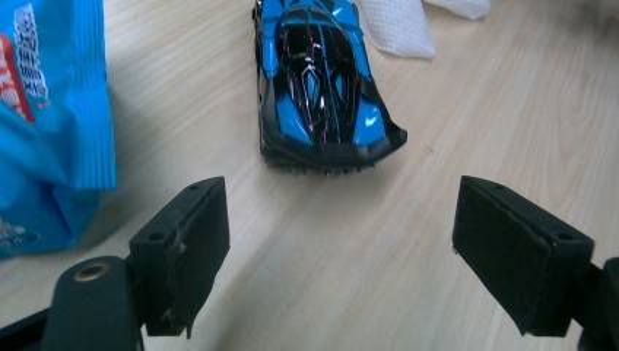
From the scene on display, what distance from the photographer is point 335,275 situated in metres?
0.147

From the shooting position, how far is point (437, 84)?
22.2 centimetres

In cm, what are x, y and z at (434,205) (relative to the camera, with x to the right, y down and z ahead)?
(6.9, 1.6, 17.5)

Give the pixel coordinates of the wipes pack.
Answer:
(51, 119)

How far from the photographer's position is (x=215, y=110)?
6.98 inches

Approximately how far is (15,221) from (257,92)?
12.4 centimetres

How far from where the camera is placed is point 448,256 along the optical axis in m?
0.162

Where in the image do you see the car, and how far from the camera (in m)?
(321, 81), 0.161 m

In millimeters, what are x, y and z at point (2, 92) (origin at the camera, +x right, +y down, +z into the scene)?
(-104, -28, 106)

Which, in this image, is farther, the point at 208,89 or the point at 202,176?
the point at 208,89

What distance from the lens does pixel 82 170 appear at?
10.6 cm

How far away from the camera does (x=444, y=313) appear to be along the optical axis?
14.8 cm

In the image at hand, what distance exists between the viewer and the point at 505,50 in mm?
257

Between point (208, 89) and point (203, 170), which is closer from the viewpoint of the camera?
point (203, 170)

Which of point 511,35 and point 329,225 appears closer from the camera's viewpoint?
point 329,225

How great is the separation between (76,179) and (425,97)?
19.8 cm

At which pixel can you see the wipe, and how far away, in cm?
(397,24), 21.8 cm

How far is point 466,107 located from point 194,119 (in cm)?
17.6

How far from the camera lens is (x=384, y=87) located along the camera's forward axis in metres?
0.211

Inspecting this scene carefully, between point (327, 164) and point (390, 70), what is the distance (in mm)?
115
